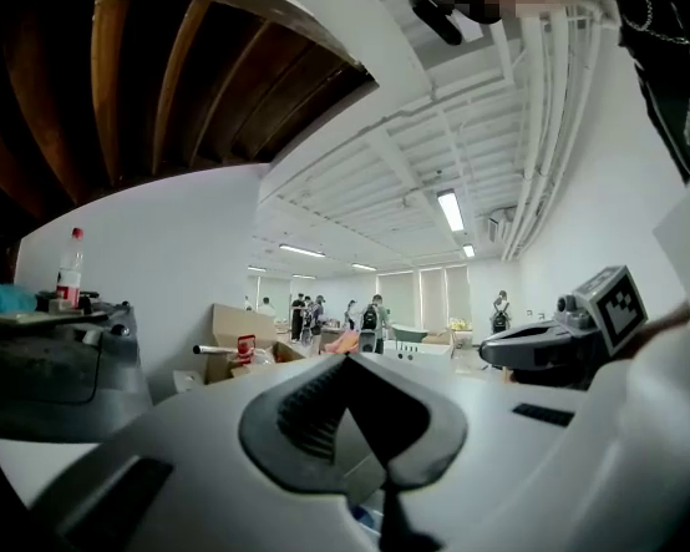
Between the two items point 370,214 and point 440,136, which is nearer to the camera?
point 440,136

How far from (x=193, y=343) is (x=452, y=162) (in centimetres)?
291.3

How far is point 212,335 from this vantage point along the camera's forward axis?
119.2 centimetres

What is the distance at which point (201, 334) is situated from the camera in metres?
1.205

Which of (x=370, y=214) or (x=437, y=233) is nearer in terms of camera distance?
(x=370, y=214)

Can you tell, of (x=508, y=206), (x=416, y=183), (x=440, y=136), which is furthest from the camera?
(x=508, y=206)

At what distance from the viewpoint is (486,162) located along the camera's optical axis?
5.073 ft

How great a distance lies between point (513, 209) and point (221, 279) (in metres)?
4.001

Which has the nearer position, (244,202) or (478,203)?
(244,202)

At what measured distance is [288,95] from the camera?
2.745 ft

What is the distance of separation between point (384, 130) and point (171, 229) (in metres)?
1.870

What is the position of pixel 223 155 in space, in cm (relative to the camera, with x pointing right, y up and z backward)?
(-93.5, 91.4, -112.0)

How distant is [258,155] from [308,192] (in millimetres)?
957

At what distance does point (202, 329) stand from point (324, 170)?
1.950 meters

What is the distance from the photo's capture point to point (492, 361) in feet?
0.557

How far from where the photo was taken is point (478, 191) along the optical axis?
6.852 feet

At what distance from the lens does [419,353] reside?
3.070m

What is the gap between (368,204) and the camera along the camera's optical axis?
105.27 inches

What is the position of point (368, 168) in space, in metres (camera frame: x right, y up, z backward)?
(0.258, 1.184, -1.878)

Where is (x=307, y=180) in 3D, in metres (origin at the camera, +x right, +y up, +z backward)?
(-0.464, 1.165, -2.087)

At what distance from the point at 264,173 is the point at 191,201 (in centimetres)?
78.9

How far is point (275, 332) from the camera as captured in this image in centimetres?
162.4

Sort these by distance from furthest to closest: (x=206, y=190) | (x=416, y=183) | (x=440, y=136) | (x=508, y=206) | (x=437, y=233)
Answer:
(x=437, y=233), (x=508, y=206), (x=416, y=183), (x=440, y=136), (x=206, y=190)
